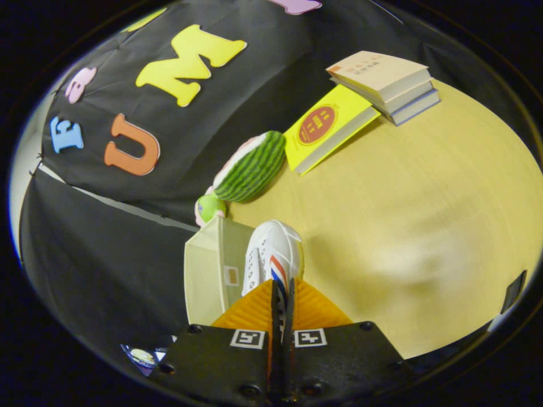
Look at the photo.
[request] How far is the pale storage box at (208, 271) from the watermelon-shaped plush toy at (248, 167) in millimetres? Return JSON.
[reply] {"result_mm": 346}
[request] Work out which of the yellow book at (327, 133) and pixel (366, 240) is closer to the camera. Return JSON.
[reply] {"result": "pixel (366, 240)"}
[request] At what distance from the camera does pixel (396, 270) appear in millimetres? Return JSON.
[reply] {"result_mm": 225}
